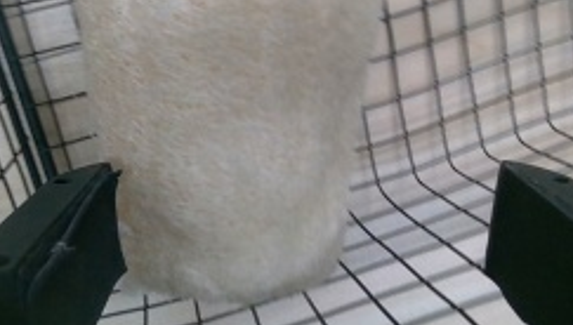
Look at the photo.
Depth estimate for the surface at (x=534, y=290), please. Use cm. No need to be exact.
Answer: 9cm
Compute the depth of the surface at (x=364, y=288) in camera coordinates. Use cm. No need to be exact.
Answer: 17cm
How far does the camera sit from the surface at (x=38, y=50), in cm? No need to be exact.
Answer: 13cm
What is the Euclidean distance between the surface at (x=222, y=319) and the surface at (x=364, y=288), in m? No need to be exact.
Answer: 0.05m
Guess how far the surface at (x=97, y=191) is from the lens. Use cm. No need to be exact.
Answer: 9cm
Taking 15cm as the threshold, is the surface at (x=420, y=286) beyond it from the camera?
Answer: Yes
